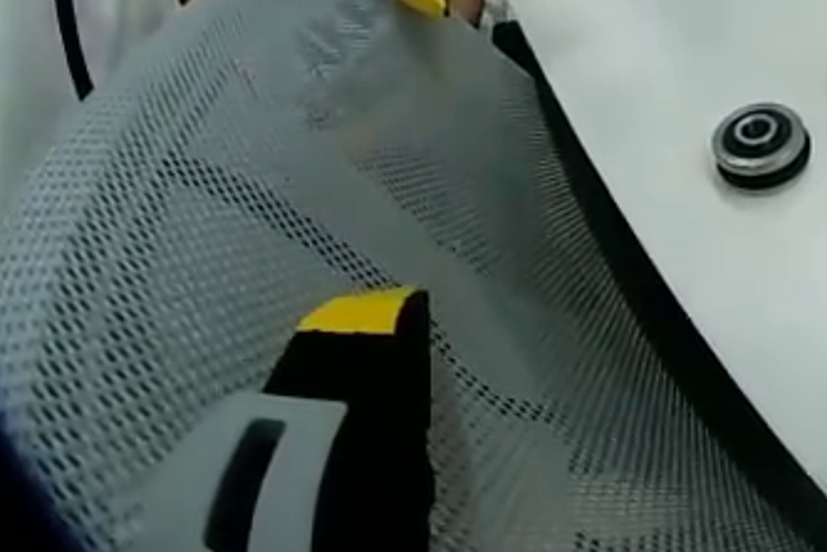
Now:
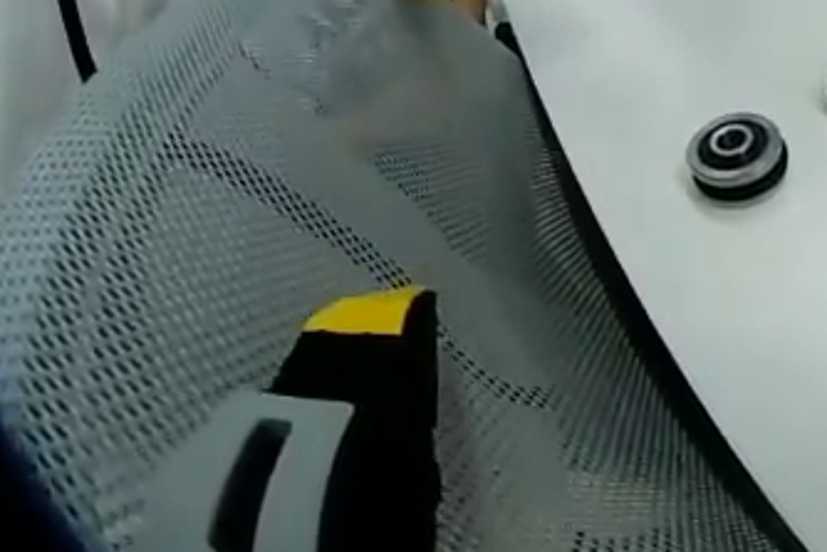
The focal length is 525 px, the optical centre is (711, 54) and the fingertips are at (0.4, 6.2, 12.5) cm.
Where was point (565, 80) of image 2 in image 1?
[574, 77]
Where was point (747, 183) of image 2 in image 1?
[771, 172]
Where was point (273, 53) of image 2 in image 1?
[269, 70]
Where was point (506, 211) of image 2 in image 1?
[503, 223]
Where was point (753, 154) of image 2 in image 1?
[778, 143]
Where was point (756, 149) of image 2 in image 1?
[780, 138]
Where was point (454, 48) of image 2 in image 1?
[451, 61]
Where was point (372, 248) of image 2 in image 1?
[370, 264]
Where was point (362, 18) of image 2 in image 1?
[359, 32]
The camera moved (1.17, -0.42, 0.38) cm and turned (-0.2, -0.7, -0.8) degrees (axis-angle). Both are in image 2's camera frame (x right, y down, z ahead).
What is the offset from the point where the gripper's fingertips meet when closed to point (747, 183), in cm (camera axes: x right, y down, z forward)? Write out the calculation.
Same point in image 1: (771, 172)
Lens distortion: small
Without the rotation = (771, 172) rotated by (0.2, 0.7, 0.8) degrees = (776, 171)
Shift in x = 776 - 747 = 29 px
Pixels from centre = 776 - 711 = 65 px
Depth = (focal length · move right - pixels from centre · move ahead) / shift = (525 · 1.17 - 65 · 0.38) / 29 = (614.25 - 24.7) / 29 = 589.55 / 29 = 20.3 cm
Right of the camera = (x - centre x) · depth / focal length = (747 - 711) · 20.3 / 525 = 1.4 cm
Down from the camera = (y - centre y) · depth / focal length = (183 - 54) · 20.3 / 525 = 5.0 cm
From the fingertips = (right, down, depth) - fingertips = (1.4, 5.0, 20.3) - (0.4, 6.2, 12.5) = (1.0, -1.2, 7.8) cm
Between the fingers? no
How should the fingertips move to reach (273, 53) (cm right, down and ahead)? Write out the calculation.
Same point in image 1: (269, 70)
Lens distortion: too large to triangulate
Depth ≈ 16.3 cm
Right of the camera ≈ -18.3 cm
Down from the camera ≈ 0.0 cm
From the fingertips = (right, down, depth) - fingertips = (-18.3, 0.0, 16.3) - (0.4, 6.2, 12.5) = (-18.7, -6.2, 3.8) cm
Between the fingers? no
